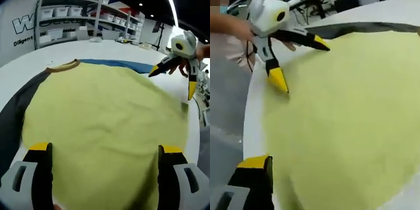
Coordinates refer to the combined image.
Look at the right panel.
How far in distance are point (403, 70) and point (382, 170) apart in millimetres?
162

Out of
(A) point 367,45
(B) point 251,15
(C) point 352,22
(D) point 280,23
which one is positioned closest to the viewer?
(B) point 251,15

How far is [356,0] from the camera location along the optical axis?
188.1cm

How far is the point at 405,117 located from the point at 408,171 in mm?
69

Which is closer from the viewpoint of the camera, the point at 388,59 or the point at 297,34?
the point at 388,59

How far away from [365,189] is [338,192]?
0.028 meters

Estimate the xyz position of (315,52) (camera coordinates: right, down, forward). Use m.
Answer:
(-0.001, -0.135, 0.346)

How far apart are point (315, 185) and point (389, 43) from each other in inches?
11.73

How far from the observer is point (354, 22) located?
0.405m

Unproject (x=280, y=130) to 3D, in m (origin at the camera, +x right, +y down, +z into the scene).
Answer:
(-0.057, 0.041, 0.221)

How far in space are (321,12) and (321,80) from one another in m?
0.758

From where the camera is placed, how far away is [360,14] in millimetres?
458

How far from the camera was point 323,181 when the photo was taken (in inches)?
5.64

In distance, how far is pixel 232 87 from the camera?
348 mm

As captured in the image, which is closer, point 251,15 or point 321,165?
point 321,165

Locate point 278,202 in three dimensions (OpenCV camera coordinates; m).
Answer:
(-0.054, 0.124, 0.145)

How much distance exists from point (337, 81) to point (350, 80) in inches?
0.92

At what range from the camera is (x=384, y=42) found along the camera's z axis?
0.262 metres

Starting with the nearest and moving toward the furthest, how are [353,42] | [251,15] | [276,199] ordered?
1. [276,199]
2. [251,15]
3. [353,42]

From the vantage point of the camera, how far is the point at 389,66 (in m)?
0.211

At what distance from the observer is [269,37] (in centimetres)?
26.2

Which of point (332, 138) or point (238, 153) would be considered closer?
point (332, 138)

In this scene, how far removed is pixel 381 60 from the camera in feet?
0.747
